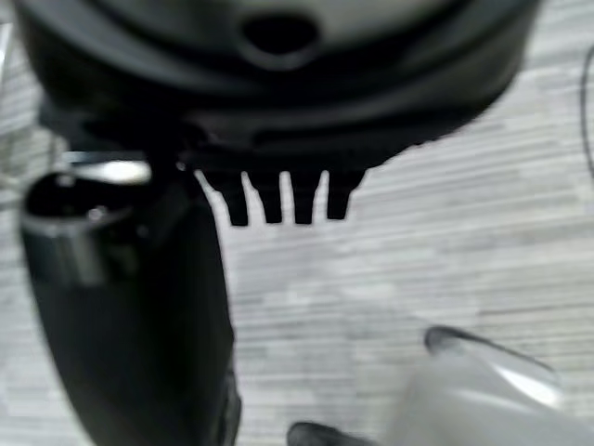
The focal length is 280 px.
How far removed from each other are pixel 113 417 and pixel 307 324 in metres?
0.560

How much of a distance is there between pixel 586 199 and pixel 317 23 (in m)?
0.707

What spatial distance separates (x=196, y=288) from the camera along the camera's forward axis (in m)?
0.091

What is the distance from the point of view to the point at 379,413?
1.787 ft

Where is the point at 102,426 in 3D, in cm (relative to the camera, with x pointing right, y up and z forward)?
(-5.6, -5.6, 8.0)

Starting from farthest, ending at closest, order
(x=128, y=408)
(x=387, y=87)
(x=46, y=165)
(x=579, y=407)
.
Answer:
(x=46, y=165)
(x=579, y=407)
(x=128, y=408)
(x=387, y=87)

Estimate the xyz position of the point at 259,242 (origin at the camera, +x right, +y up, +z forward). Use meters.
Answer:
(-0.088, -0.026, 0.682)

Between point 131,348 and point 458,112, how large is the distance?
0.104m

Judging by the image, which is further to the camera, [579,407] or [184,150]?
[579,407]

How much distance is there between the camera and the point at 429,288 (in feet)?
1.807

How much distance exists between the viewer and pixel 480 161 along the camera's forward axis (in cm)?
56.5

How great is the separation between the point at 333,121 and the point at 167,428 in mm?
94

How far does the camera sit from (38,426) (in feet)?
2.667

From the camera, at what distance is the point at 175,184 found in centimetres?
7.9

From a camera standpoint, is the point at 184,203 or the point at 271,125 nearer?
the point at 271,125

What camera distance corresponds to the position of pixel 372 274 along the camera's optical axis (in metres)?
0.589

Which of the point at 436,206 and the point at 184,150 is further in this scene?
the point at 436,206

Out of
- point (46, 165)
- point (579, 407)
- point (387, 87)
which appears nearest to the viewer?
point (387, 87)

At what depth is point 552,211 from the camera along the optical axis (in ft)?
1.714

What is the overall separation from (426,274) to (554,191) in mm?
282

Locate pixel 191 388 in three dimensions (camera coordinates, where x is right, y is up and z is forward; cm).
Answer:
(-3.3, -5.0, 9.0)

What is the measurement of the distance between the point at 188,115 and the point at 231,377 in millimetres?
104

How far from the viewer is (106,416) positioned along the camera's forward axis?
7.9cm
